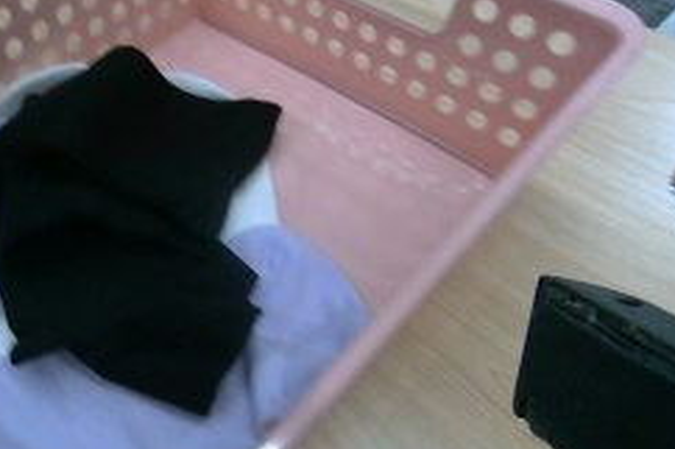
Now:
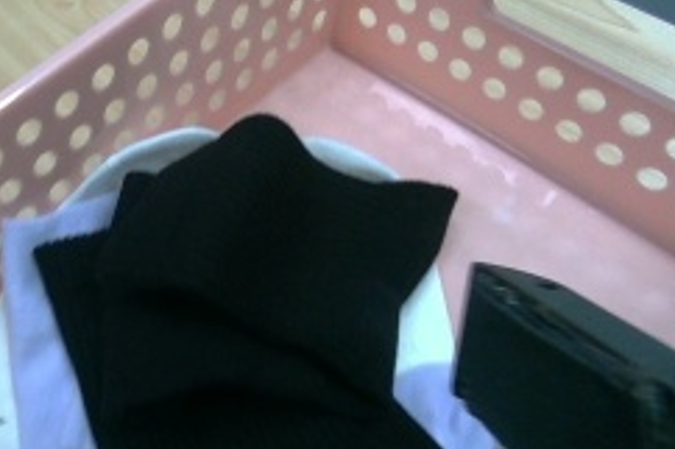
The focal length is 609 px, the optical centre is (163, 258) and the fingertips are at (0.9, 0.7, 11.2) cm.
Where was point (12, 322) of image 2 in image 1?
out of view
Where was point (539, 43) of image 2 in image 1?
out of view
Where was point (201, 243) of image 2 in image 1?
[68, 121]
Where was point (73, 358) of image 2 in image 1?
out of view
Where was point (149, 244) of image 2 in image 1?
[35, 123]
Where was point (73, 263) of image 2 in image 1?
out of view
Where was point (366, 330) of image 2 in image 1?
[201, 195]
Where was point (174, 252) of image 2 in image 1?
[47, 126]
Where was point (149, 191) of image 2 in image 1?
[38, 101]
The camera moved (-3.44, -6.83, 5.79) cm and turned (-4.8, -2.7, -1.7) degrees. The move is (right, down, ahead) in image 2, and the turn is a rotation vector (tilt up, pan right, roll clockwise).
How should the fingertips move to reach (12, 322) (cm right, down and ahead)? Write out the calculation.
Same point in image 1: out of view, so can't triangulate
Depth ≈ 20.5 cm
Right of the camera = (x - centre x) · depth / focal length = (12 - 163) · 20.5 / 609 = -5.1 cm
Down from the camera = (y - centre y) · depth / focal length = (322 - 258) · 20.5 / 609 = 2.2 cm
Offset = (right, down, depth) - fingertips = (-5.1, 2.2, 20.5) - (0.9, 0.7, 11.2) = (-6.0, 1.5, 9.3) cm
Would the fingertips close on that exact spot? no
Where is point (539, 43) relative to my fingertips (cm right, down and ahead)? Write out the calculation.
Same point in image 1: out of view, so can't triangulate
Depth ≈ 20.2 cm
Right of the camera = (x - centre x) · depth / focal length = (539 - 163) · 20.2 / 609 = 12.5 cm
Down from the camera = (y - centre y) · depth / focal length = (43 - 258) · 20.2 / 609 = -7.1 cm
Offset = (right, down, depth) - fingertips = (12.5, -7.1, 20.2) - (0.9, 0.7, 11.2) = (11.6, -7.8, 9.0) cm
Would the fingertips close on that exact spot? no
